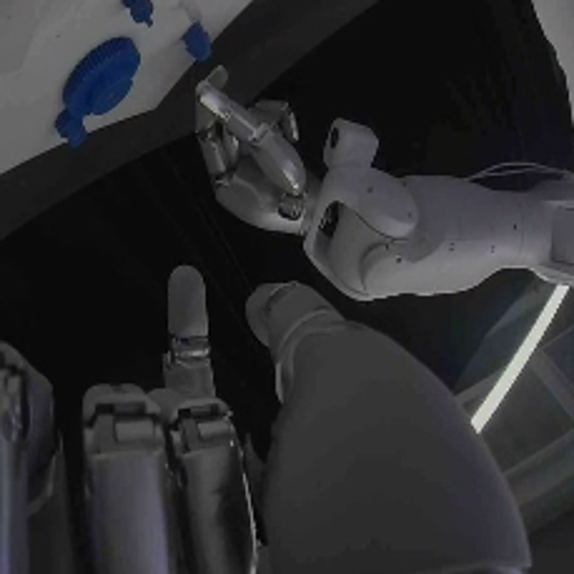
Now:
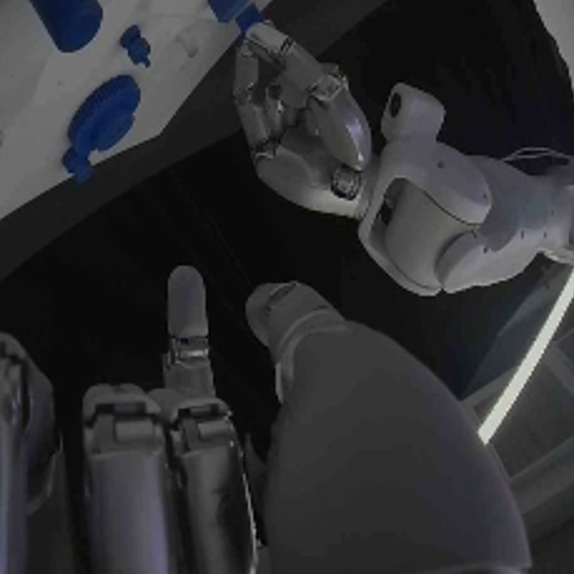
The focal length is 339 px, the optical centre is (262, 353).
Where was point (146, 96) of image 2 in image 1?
[146, 62]
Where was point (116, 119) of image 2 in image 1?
[113, 82]
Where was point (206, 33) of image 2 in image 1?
[211, 2]
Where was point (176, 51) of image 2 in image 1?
[179, 17]
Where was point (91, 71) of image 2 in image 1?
[91, 28]
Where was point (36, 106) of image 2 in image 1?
[32, 58]
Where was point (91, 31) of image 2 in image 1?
out of view
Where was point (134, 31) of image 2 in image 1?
out of view
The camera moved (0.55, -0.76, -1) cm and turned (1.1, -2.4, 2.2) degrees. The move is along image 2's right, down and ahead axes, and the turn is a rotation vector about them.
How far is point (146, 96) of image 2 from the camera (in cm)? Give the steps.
In image 1: (146, 62)
Lens distortion: too large to triangulate
Depth by eye ≈ 25.9 cm
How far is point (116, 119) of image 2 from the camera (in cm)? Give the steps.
In image 1: (113, 82)
Lens distortion: too large to triangulate
Depth by eye ≈ 21.2 cm
